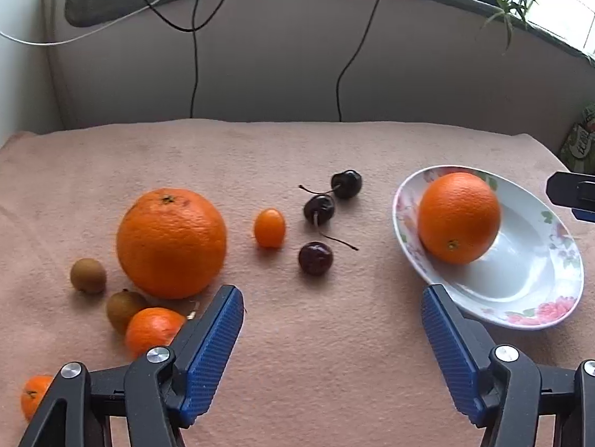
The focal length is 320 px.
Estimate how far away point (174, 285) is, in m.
0.166
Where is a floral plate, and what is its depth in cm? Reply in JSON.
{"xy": [544, 309], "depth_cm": 19.2}
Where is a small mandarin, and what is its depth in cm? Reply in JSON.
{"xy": [154, 330], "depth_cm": 13.4}
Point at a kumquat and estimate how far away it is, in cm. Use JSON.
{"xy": [269, 227], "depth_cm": 22.7}
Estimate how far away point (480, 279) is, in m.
0.233
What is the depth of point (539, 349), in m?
0.189
